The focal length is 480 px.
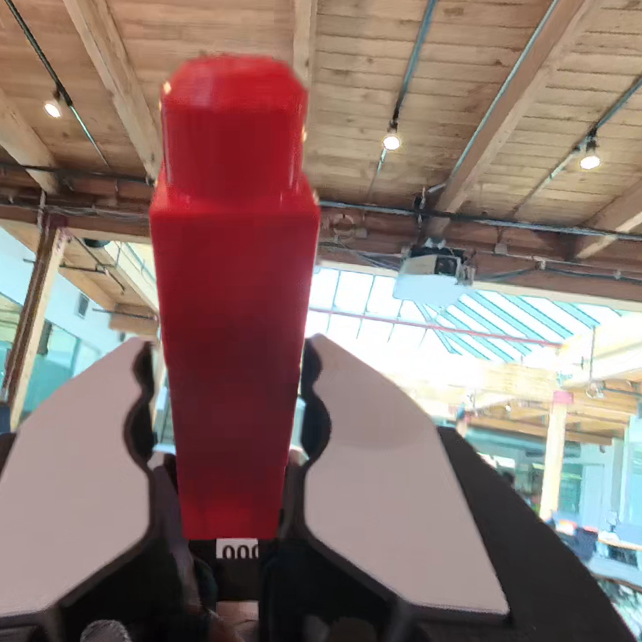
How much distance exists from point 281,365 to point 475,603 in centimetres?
6.2

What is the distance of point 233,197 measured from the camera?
0.089 meters

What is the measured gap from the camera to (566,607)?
0.216ft

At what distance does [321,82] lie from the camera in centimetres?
337.7

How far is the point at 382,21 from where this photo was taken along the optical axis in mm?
2937

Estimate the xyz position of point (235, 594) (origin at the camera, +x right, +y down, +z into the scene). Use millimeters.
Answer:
(-41, 126, 205)

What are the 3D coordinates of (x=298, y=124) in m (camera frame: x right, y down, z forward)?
(-0.005, -0.034, 0.089)

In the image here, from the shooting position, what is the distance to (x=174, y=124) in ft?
0.275

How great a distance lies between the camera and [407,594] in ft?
0.209

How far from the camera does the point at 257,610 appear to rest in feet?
0.663

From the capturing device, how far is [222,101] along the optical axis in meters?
0.082

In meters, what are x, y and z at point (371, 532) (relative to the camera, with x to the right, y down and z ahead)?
(0.007, 0.032, 0.072)

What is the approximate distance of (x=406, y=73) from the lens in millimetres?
3186
